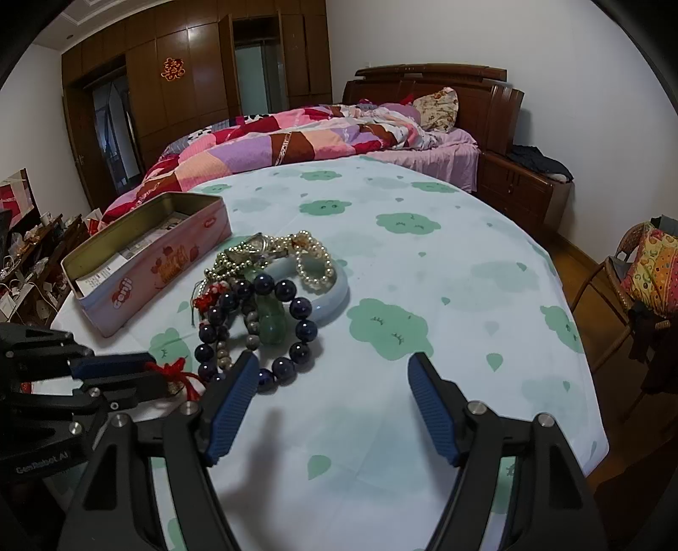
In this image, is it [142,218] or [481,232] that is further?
[142,218]

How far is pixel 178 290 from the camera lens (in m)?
0.22

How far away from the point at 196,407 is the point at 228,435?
0.01 m

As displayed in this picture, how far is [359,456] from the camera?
0.10 metres

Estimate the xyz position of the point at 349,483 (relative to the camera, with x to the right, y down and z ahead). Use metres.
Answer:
(0.008, 0.088, 0.094)

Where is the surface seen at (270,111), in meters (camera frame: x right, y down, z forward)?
(-0.922, -2.704, 3.197)

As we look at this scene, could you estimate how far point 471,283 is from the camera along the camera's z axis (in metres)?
0.19

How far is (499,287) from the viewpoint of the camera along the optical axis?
0.597ft

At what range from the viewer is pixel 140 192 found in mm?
770

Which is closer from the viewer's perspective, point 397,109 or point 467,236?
point 467,236

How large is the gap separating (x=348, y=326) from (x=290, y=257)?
0.08 m

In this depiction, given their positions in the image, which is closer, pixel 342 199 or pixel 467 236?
pixel 467 236

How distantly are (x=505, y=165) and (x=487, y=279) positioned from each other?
1421mm

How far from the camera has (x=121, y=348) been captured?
16.6 centimetres

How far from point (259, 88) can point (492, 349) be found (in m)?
4.38

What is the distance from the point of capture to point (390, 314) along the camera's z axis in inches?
7.04

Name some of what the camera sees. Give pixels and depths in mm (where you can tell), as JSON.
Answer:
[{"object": "round tabletop", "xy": [423, 237], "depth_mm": 249}, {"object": "patchwork quilt", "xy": [275, 148], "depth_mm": 922}, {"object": "pale blue-green smooth bangle", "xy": [334, 292]}]

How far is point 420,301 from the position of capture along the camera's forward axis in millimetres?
185
